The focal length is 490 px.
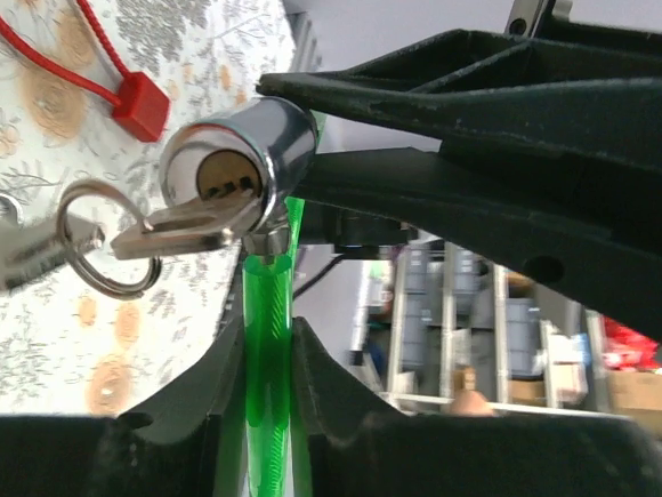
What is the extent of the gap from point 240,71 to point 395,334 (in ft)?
11.927

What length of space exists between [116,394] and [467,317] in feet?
12.727

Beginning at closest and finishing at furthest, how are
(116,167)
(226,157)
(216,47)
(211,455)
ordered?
(211,455), (226,157), (116,167), (216,47)

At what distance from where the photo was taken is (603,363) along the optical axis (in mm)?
3715

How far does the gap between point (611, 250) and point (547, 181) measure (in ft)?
0.077

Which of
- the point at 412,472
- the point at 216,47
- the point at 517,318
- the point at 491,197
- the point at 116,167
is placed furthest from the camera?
the point at 517,318

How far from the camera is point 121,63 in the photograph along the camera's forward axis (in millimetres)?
284

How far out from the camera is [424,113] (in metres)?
0.119

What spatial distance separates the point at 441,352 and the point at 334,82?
12.795 ft

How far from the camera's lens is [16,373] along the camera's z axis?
0.723 ft

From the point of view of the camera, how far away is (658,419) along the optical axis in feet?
11.796

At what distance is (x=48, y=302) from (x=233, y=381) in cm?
19.8

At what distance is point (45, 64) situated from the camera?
234mm

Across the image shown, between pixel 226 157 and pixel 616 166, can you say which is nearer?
pixel 226 157

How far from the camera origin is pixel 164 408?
2.91 inches

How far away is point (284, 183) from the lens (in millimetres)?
96

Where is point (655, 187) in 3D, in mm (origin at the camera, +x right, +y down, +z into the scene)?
(75, -14, 123)

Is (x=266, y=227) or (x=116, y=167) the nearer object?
(x=266, y=227)

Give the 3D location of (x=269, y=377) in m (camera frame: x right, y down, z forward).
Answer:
(-0.015, 0.032, 0.120)

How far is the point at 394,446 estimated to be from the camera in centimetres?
3.3

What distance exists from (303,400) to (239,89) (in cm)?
43.7

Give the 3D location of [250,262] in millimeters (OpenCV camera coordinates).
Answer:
(-19, 3, 112)

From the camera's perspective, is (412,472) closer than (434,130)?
Yes
